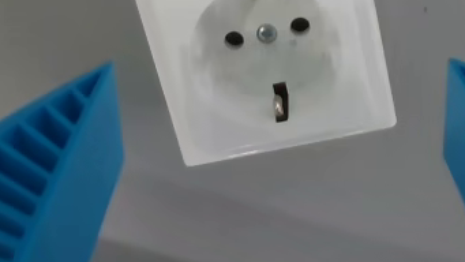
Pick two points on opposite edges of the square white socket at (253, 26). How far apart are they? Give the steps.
Physical span ~ 6.0 cm
Edge pixels: (150, 47), (372, 2)
Span in the image = sqrt((372 - 150)**2 + (47 - 2)**2) = 227 px
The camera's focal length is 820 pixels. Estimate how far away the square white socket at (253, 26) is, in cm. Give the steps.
Depth = focal length * physical span / span in the image = 820 * 6.0 / 227 = 21.7 cm
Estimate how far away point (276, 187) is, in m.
0.290
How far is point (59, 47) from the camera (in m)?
0.271
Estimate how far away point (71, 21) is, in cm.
26.7
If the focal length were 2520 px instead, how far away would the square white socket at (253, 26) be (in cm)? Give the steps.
Depth = focal length * physical span / span in the image = 2520 * 6.0 / 227 = 66.6 cm
